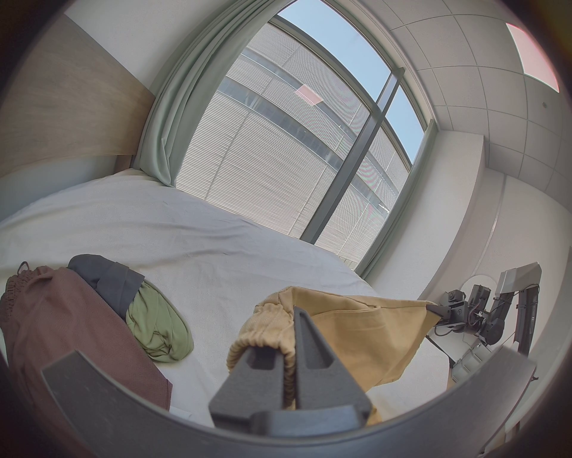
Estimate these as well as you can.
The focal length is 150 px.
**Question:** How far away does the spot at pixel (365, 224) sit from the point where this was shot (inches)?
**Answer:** The spot at pixel (365, 224) sits about 71.4 inches away.

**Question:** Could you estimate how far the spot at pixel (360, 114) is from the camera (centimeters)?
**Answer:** 131.5 centimeters or so.

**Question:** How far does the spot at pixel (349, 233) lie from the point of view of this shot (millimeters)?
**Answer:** It's roughly 1748 millimeters from the lens.

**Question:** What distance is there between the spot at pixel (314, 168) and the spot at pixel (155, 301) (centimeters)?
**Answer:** About 144.4 centimeters, straight-line.

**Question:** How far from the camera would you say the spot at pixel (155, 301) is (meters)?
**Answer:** The camera is 0.208 meters from the spot at pixel (155, 301).

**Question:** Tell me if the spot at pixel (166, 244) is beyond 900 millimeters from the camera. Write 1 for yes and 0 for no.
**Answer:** 0

